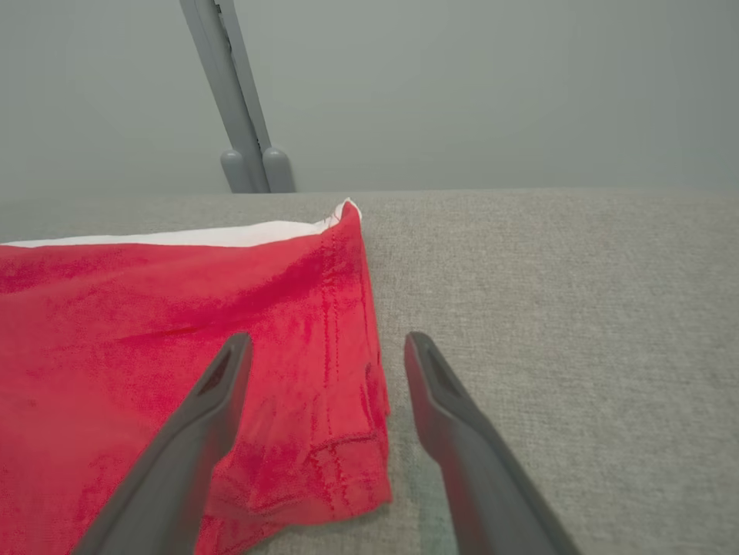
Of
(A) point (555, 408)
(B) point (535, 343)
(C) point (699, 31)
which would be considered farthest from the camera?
(C) point (699, 31)

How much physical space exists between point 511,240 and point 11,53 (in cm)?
74.6

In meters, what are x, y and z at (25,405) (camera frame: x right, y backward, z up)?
(-0.139, -0.132, -0.051)

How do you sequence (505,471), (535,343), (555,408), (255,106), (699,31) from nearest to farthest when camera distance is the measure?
(505,471), (555,408), (535,343), (699,31), (255,106)

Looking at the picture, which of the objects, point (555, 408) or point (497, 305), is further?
point (497, 305)

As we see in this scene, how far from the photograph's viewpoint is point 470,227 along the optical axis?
22.4 cm

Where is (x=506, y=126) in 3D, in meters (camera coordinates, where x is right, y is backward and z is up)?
(0.176, -0.537, 0.196)

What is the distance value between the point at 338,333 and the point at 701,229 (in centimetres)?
19.9

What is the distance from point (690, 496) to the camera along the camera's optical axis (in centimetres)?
11.6

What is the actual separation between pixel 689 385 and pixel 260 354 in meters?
0.157

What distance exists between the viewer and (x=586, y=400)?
0.458ft

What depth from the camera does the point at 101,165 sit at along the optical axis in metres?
0.635

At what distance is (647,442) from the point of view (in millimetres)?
128

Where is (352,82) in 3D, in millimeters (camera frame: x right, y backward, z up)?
(-24, -518, 254)

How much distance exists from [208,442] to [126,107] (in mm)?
671

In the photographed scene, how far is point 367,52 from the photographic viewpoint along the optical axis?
0.492 meters

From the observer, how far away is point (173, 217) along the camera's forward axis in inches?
10.53

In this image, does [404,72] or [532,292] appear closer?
[532,292]

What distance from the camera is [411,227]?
227mm

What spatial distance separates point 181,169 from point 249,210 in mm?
458

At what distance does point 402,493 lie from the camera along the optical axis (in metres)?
0.115

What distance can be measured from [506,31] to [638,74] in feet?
0.523

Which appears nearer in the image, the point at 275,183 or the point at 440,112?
the point at 440,112
